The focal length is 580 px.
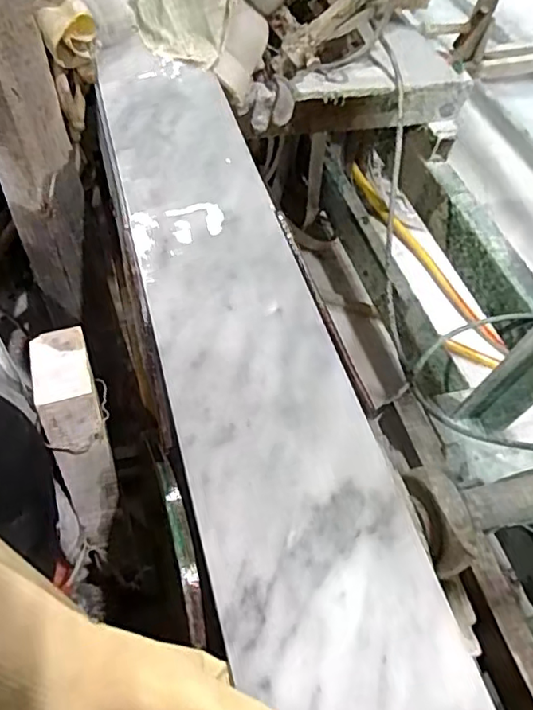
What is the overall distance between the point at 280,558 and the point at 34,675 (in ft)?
0.554

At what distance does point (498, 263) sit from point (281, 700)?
0.850m

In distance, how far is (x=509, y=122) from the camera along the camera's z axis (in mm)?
2065

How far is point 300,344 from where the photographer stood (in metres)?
0.513

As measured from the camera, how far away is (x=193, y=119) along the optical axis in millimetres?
666

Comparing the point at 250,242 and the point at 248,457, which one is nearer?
the point at 248,457

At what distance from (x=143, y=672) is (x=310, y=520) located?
15.2 cm

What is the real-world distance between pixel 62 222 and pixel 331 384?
472 mm

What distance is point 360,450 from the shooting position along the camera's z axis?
18.42 inches

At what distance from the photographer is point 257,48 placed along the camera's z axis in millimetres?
769

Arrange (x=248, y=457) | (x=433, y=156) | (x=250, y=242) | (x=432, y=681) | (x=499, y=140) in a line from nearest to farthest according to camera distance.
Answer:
(x=432, y=681), (x=248, y=457), (x=250, y=242), (x=433, y=156), (x=499, y=140)

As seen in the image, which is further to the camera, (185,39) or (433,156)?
(433,156)

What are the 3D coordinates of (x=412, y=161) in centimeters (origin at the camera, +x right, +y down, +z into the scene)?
(27.2, -38.3, 115.0)

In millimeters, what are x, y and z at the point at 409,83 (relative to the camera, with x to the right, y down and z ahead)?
(211, -422, 895)

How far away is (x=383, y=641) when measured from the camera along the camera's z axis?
40.3 centimetres

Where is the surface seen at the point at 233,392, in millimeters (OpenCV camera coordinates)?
(-32, 27, 477)

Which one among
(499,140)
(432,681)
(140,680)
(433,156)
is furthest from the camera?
(499,140)

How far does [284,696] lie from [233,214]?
0.415 metres

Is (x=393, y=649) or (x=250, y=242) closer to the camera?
(x=393, y=649)

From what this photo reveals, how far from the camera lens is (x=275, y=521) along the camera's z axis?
42.8 centimetres

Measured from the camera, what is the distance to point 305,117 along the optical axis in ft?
3.313

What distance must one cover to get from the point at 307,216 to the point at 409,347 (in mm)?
490

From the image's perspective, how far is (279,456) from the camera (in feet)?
1.494
